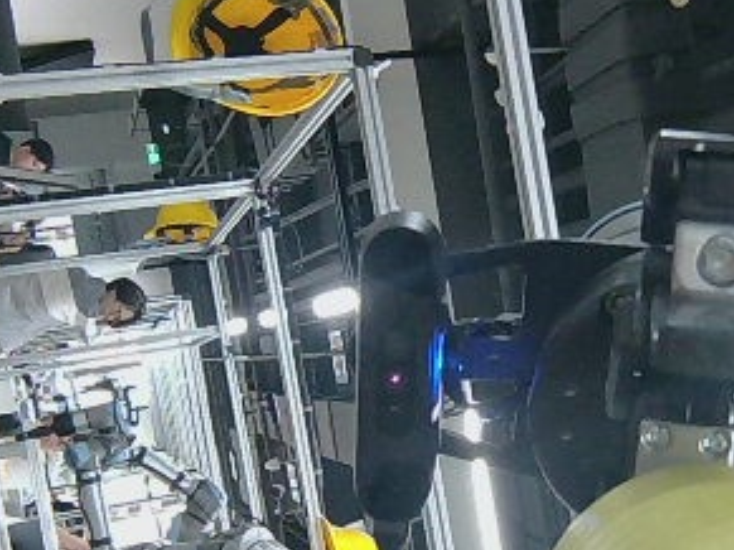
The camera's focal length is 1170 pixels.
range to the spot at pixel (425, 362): 32.2 cm
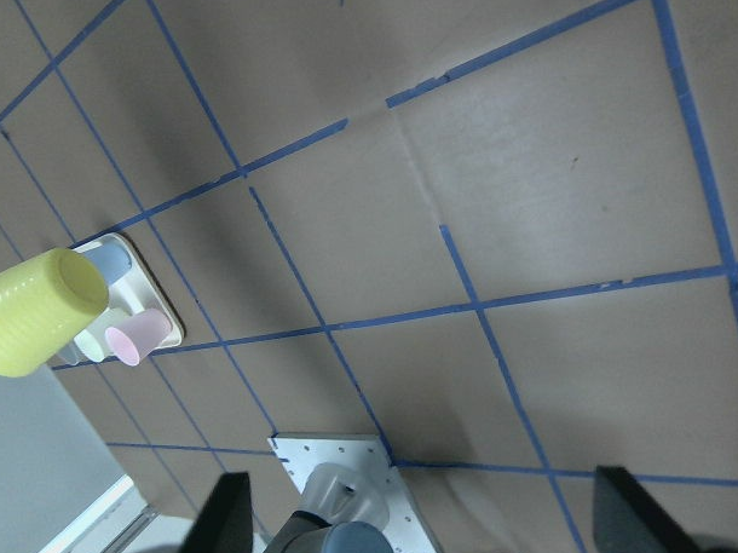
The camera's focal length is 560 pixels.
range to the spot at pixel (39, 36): 78.2 cm
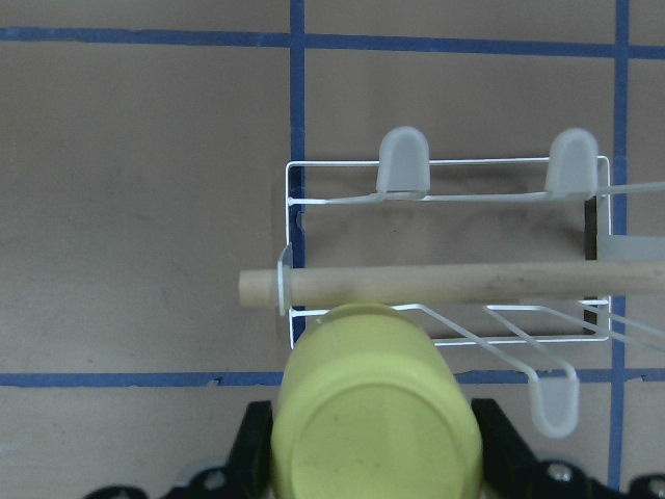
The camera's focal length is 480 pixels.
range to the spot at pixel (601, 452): 36.1 cm
